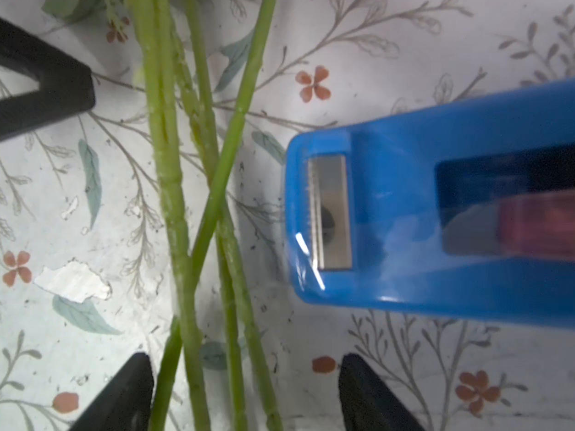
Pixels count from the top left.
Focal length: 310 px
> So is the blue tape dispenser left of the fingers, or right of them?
Right
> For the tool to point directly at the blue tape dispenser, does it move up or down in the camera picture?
Up
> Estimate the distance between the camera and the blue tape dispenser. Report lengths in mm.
71 mm
